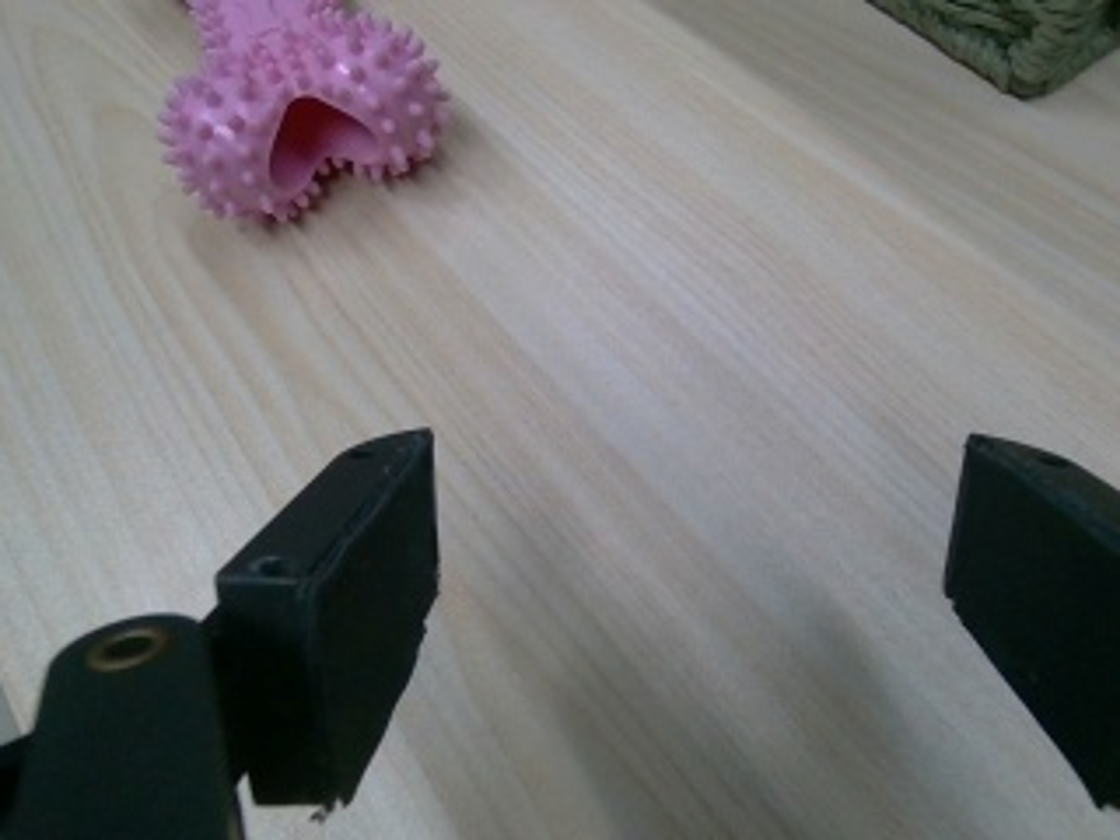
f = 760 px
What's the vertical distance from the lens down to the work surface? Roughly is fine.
Approx. 13 centimetres.

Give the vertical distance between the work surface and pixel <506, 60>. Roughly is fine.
Approx. 0 centimetres.

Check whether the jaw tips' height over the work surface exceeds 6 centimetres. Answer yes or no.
No.

